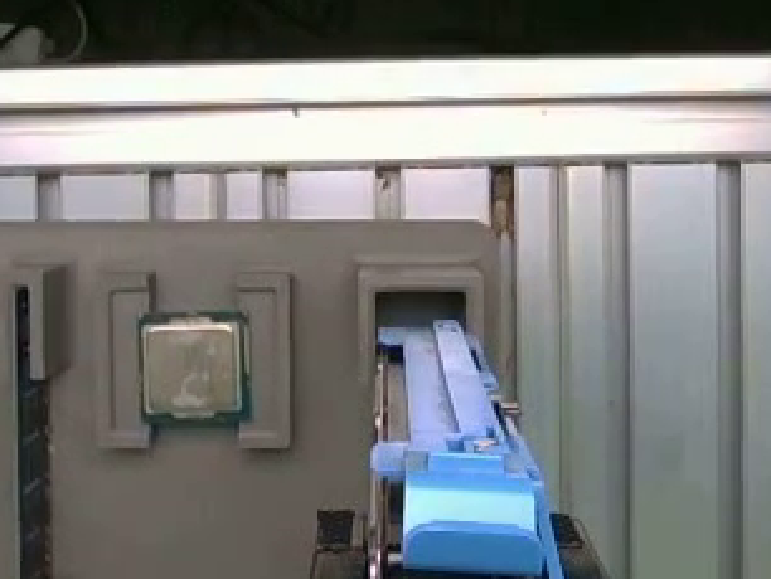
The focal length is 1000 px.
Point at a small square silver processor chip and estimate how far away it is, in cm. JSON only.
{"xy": [192, 353], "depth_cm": 32.8}
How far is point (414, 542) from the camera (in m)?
0.13
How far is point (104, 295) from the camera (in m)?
0.33
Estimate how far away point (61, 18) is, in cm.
116.8
